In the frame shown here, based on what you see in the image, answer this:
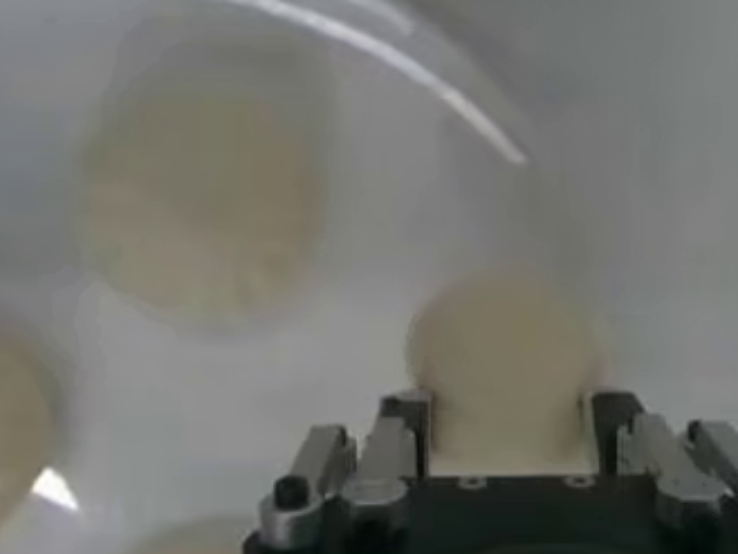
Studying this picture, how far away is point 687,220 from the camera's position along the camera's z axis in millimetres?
334

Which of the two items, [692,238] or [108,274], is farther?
[692,238]

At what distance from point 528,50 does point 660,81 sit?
0.222 ft

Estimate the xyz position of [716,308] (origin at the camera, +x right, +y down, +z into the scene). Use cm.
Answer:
(16.8, 1.6, 34.0)

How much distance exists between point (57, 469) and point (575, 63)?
0.266 metres

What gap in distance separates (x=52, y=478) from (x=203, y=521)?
5.7 centimetres

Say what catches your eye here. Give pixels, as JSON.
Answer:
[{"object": "bun", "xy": [503, 355]}]

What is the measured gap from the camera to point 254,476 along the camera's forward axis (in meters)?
0.293

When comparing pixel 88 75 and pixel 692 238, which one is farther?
pixel 692 238

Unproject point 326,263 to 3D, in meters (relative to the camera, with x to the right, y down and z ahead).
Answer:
(-0.015, -0.006, 0.292)

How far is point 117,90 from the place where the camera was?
0.928 feet

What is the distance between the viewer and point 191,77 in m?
0.283

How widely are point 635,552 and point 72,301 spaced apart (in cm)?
22.4

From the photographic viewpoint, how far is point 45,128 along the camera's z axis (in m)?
0.284

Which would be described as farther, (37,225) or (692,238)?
(692,238)

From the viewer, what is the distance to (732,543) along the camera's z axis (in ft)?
0.457

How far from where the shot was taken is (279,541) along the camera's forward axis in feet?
0.481

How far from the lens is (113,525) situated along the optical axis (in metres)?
0.297
